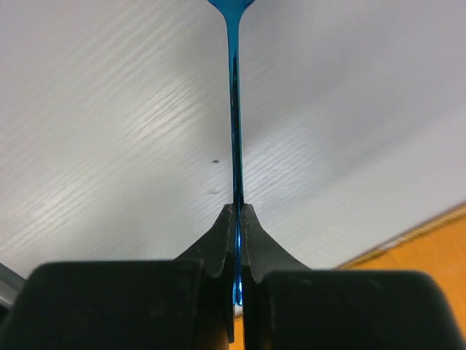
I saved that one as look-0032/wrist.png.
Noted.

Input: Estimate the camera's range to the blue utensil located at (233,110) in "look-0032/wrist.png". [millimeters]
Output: roughly 159 mm
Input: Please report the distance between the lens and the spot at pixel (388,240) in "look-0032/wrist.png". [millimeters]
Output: roughly 204 mm
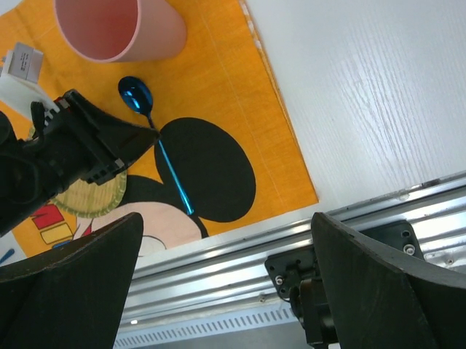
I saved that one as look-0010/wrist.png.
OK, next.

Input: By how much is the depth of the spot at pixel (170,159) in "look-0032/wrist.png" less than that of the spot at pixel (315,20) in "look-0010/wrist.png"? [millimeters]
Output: 141 mm
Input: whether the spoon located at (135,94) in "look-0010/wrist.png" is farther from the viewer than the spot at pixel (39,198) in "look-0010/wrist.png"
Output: yes
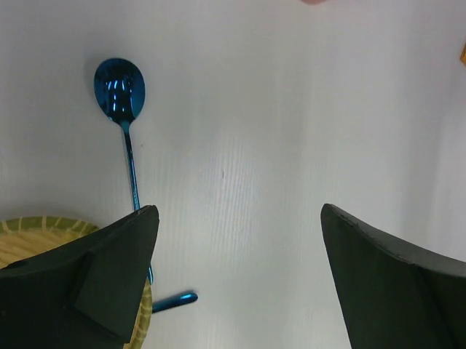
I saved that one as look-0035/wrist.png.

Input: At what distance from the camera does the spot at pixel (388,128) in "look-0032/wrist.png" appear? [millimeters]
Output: roughly 167 mm
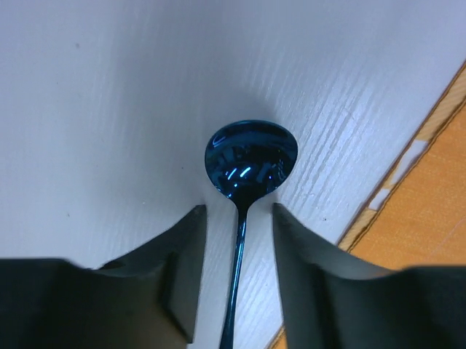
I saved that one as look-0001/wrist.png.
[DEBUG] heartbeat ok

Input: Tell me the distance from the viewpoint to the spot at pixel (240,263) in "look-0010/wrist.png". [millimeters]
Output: roughly 435 mm
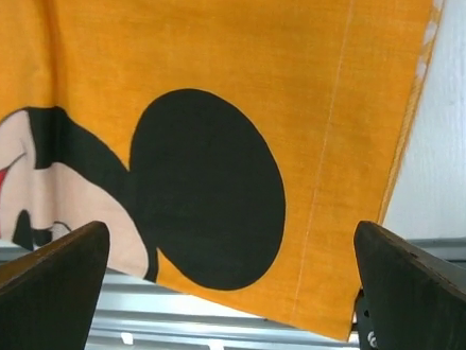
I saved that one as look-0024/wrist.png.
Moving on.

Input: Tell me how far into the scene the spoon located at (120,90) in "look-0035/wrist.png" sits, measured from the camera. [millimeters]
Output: roughly 235 mm
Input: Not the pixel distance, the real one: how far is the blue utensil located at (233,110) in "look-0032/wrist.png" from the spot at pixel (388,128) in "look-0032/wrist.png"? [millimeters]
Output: roughly 93 mm
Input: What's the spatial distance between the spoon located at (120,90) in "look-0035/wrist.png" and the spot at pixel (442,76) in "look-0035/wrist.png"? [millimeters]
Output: roughly 454 mm
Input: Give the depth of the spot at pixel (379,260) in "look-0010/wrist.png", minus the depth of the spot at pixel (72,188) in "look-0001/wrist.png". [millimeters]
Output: -57 mm
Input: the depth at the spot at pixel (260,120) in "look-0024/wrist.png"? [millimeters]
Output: roughly 294 mm
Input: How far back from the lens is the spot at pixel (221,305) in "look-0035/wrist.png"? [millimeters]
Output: roughly 317 mm
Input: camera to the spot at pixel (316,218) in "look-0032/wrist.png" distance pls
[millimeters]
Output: roughly 194 mm
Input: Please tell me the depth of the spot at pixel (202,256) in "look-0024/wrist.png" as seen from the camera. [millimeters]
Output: roughly 350 mm
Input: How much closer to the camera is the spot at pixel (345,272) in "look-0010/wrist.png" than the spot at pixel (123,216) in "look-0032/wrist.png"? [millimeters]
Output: 83 mm
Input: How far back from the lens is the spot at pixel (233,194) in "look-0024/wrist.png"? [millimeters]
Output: roughly 321 mm
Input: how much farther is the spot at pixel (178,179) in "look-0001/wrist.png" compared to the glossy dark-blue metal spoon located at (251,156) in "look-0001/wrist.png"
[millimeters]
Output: roughly 21 mm
